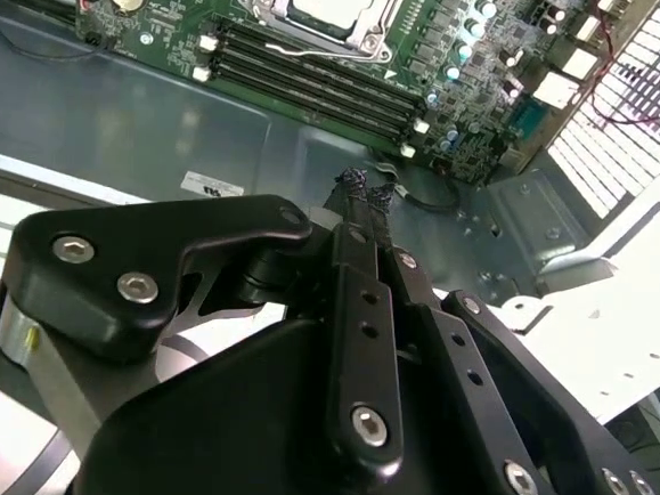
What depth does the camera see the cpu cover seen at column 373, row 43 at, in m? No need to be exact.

roughly 0.28 metres

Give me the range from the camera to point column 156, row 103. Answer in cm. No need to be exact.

roughly 27 centimetres

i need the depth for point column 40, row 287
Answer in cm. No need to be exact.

roughly 7 centimetres

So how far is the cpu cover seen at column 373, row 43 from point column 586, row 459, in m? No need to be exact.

roughly 0.26 metres

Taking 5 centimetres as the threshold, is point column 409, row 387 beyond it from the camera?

yes

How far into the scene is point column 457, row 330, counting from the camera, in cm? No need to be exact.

roughly 10 centimetres

